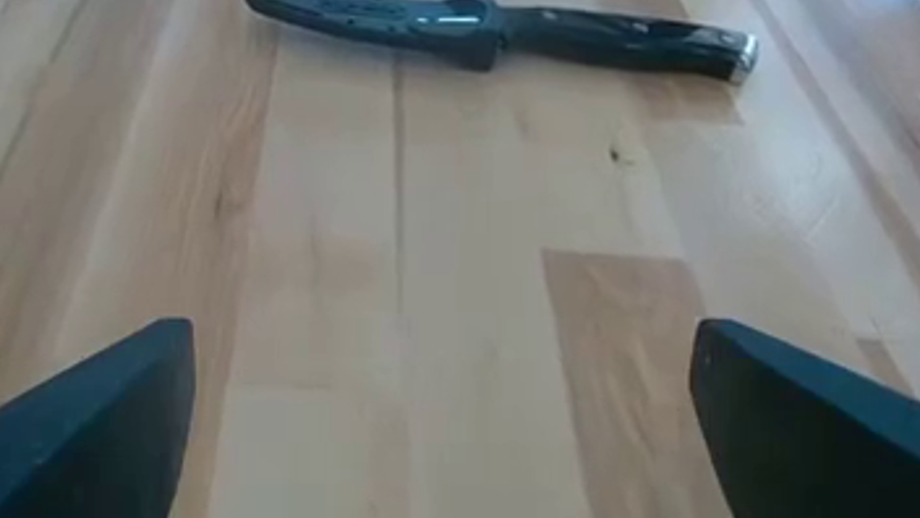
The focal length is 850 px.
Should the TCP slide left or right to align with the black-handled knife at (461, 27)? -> Confirmed: right.
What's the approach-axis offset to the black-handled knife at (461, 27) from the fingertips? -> Approx. 8.8 inches.
